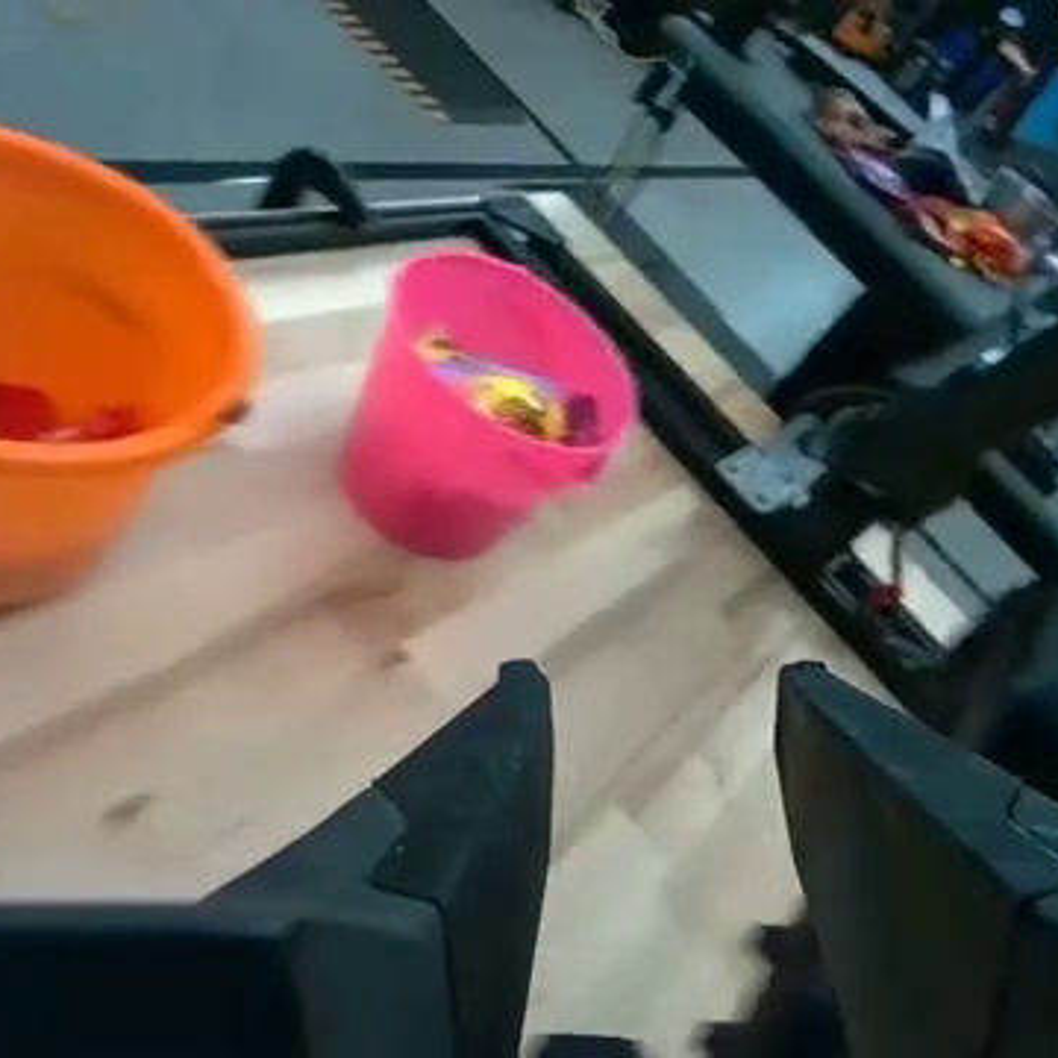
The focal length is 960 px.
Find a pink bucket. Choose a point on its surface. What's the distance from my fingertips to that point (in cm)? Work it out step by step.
Where the fingertips would meet: at (669, 704), depth ≈ 11.0 cm
Pink bucket: at (451, 474), depth ≈ 47.8 cm
Forward = object depth − fingertip depth = 47.8 − 11.0 = 36.8 cm
Right of the fingertips ≈ -7.5 cm
Down from the fingertips ≈ -5.1 cm
Total distance = √(forward² + right² + down²) = √(36.8² + (-7.5)² + (-5.1)²) = 37.9 cm
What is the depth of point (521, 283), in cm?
55.1
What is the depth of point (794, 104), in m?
1.043
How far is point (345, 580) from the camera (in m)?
0.490
